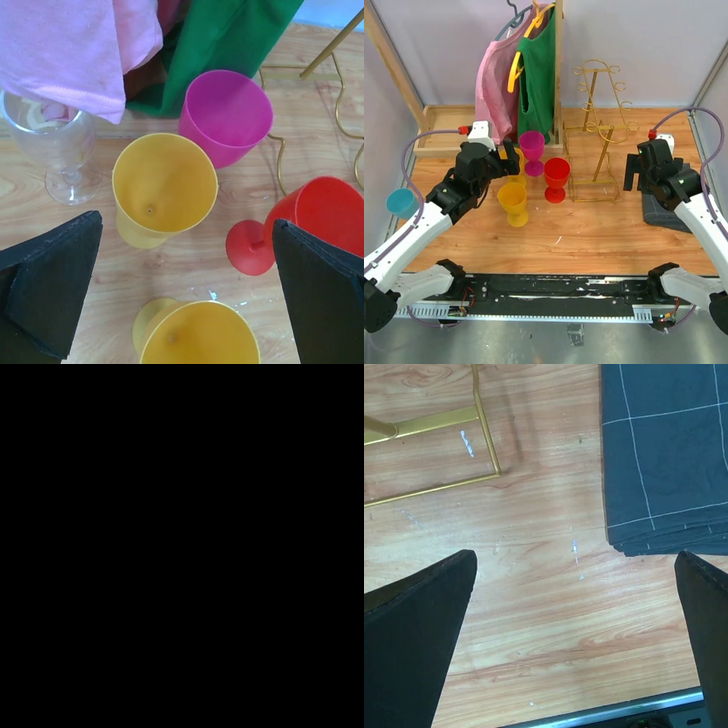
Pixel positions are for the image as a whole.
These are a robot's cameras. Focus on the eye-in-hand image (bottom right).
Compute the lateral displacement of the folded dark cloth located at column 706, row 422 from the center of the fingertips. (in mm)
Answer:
Right by 116 millimeters.
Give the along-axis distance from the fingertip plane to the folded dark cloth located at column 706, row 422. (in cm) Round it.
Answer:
Roughly 19 centimeters.
